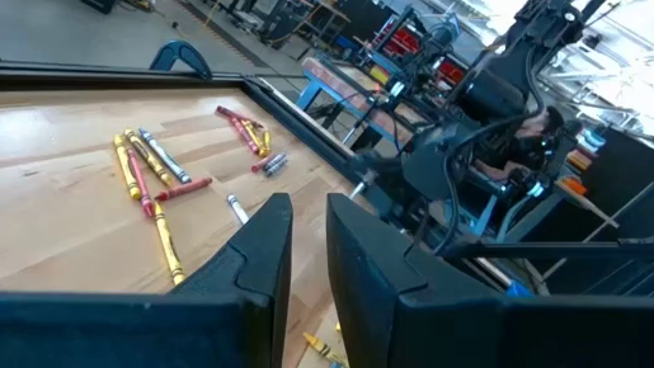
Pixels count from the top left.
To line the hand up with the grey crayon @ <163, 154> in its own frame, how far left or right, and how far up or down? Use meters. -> 0.133 meters to the left / 0.109 meters down
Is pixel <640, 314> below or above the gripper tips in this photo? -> Below
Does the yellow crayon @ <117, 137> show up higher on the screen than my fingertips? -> Yes
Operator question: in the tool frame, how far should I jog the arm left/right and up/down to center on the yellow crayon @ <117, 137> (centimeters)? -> 17.6 centimeters to the left / 8.6 centimeters down
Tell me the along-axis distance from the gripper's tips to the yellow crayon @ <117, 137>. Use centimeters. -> About 30.8 centimeters
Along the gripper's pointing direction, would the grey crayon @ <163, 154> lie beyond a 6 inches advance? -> Yes
